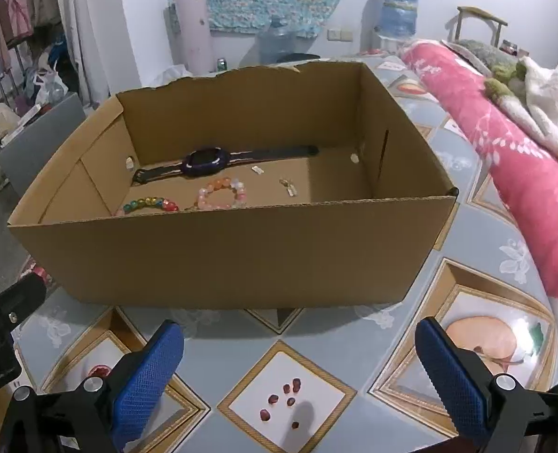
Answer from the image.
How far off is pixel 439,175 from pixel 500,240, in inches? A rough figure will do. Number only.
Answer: 6
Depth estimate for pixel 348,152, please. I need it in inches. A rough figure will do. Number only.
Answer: 12
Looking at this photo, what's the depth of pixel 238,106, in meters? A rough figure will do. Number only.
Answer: 0.29
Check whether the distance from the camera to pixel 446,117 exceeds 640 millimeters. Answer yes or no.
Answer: no
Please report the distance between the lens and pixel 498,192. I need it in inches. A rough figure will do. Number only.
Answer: 10
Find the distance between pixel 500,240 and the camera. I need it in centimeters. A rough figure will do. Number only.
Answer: 20
